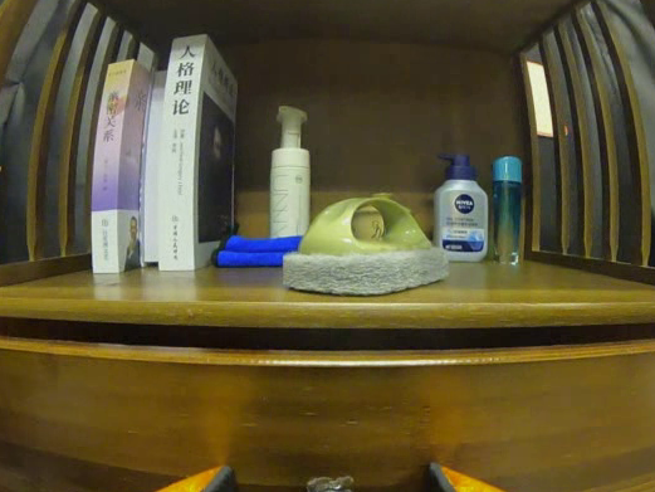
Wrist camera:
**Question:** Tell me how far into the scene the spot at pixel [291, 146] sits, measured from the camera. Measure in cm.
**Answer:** 44.7cm

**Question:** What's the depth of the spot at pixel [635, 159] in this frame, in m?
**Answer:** 0.283m

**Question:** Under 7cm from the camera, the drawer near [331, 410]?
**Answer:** no

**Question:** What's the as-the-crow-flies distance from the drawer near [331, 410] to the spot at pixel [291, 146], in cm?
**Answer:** 37.3cm

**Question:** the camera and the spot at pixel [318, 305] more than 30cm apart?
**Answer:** no

